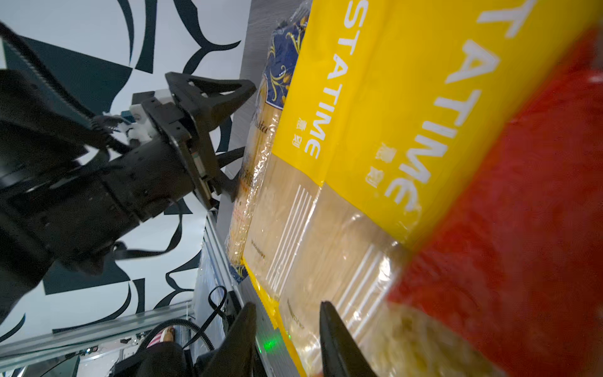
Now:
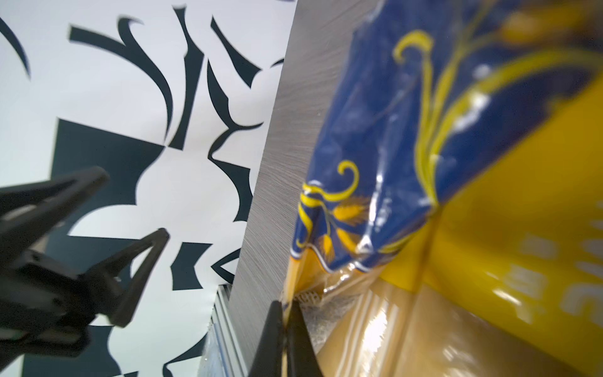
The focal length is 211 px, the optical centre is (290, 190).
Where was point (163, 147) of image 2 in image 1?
[131, 69]
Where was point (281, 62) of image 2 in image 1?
out of view
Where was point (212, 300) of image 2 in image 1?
[203, 224]
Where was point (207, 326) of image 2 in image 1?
[201, 245]
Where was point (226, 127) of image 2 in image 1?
[198, 47]
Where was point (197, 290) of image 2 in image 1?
[189, 215]
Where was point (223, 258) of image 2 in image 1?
hidden
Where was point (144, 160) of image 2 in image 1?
[112, 85]
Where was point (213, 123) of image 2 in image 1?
[182, 42]
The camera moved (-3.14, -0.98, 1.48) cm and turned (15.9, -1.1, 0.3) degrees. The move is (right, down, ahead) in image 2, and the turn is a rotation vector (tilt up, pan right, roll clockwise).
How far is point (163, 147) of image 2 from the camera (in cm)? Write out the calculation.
Match in image 1: (131, 69)
Lens distortion: small, but non-square pixels can throw off triangulation
Estimated depth ≈ 37.4 cm
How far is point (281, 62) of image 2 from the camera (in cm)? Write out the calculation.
Match in image 1: out of view, so can't triangulate
Estimated depth ≈ 43.7 cm
